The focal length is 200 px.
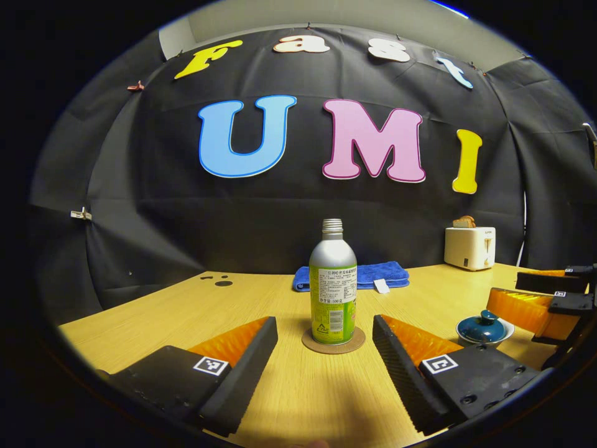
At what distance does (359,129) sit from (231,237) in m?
0.56

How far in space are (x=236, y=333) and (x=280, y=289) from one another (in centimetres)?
40.6

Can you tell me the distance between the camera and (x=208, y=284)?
21.15 inches

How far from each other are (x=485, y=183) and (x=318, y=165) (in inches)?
25.13

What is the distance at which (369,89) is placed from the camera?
521mm

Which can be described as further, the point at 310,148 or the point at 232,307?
the point at 310,148

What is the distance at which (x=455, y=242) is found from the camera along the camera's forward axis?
53.8 centimetres

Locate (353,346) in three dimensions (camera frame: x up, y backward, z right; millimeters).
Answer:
(-194, -221, 71)

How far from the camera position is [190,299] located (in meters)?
0.41

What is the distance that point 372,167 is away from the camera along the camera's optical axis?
0.56 m

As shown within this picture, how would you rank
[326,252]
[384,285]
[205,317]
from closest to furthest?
[326,252] → [205,317] → [384,285]

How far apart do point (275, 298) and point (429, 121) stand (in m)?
0.85

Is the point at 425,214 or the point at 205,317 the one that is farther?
the point at 425,214

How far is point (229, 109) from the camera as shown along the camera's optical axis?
0.54m

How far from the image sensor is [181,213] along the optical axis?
0.59 meters

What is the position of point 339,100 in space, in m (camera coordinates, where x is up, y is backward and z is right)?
(0.468, -0.533, 0.121)

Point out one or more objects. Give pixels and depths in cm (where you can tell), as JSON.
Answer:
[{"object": "teacup", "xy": [482, 328]}, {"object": "round cork coaster", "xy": [334, 348], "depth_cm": 22.1}]

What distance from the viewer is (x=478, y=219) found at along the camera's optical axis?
1.703 ft
